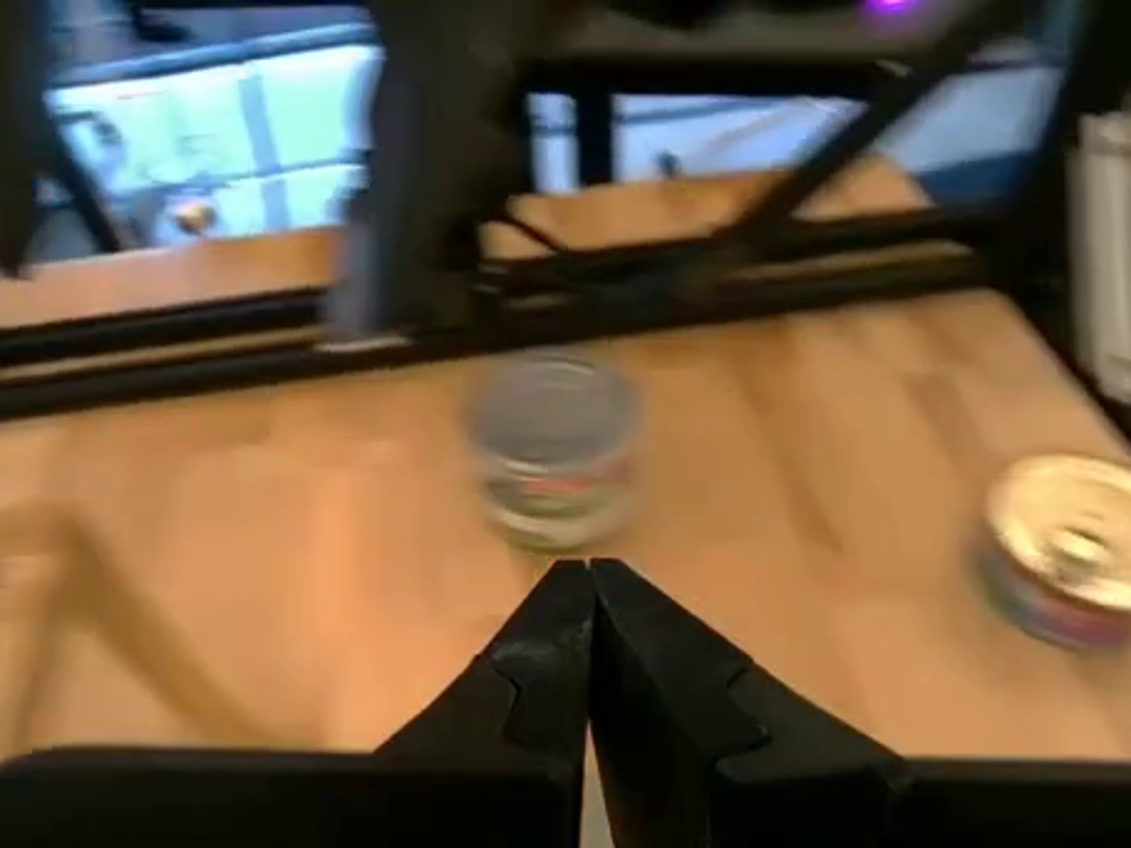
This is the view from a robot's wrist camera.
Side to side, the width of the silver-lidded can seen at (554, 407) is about 7 centimeters.
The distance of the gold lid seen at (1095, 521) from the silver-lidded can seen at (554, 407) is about 24 centimeters.
